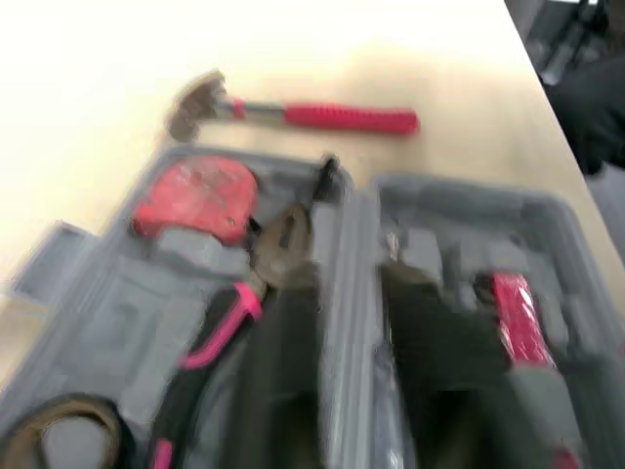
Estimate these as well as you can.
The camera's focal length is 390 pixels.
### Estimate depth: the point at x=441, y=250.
Roughly 20.2 centimeters.

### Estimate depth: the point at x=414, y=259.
Roughly 19.0 centimeters.

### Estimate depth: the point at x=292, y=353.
Roughly 6.4 centimeters.

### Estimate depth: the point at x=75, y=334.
Roughly 15.4 centimeters.

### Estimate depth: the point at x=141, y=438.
Roughly 13.4 centimeters.

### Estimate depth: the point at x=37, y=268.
Roughly 17.8 centimeters.

